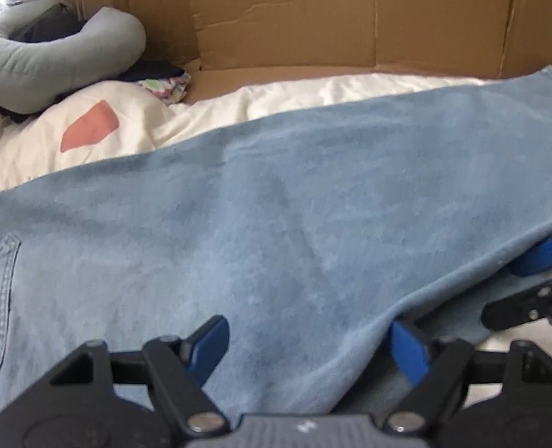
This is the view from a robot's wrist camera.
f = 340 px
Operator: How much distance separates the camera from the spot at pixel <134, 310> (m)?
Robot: 0.203m
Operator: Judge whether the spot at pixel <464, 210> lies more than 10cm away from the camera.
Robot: yep
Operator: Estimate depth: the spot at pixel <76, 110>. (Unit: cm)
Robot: 32.4cm
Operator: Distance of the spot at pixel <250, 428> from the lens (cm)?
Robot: 5.5cm
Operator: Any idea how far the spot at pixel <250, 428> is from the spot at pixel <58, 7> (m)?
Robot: 0.675m
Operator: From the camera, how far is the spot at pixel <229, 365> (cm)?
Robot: 16.7cm
